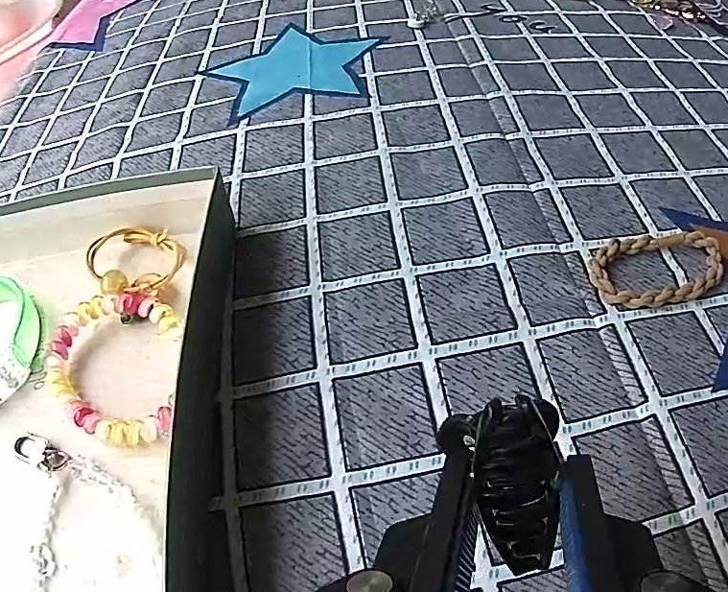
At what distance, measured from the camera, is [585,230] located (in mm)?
258

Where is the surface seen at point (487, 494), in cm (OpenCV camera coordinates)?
(2.5, 4.2, 11.7)

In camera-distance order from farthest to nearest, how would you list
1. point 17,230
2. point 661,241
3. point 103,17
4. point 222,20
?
point 103,17, point 222,20, point 17,230, point 661,241

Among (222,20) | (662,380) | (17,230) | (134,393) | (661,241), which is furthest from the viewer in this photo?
(222,20)

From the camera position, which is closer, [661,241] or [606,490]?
[606,490]

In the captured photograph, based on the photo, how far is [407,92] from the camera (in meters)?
0.345

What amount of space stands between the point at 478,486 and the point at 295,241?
175mm

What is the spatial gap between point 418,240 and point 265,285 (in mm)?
71

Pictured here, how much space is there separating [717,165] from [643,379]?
0.163m

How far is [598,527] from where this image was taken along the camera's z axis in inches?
3.46

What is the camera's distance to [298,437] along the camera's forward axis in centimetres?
20.7

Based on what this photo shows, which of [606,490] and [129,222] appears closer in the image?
[606,490]

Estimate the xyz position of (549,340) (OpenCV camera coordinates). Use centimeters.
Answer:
(7.1, 1.7, 22.0)

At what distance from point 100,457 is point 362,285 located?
0.420 ft

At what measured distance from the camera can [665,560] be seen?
0.519 feet

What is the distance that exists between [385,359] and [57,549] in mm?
147

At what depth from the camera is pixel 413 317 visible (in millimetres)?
236

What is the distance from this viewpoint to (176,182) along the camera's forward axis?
0.856 ft

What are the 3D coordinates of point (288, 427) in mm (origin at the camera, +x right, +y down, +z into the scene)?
(-29, 46, 210)

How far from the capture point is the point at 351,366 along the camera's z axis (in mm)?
223

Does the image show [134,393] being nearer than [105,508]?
No

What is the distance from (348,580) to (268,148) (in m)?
0.272

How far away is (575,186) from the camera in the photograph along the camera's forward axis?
0.913 ft
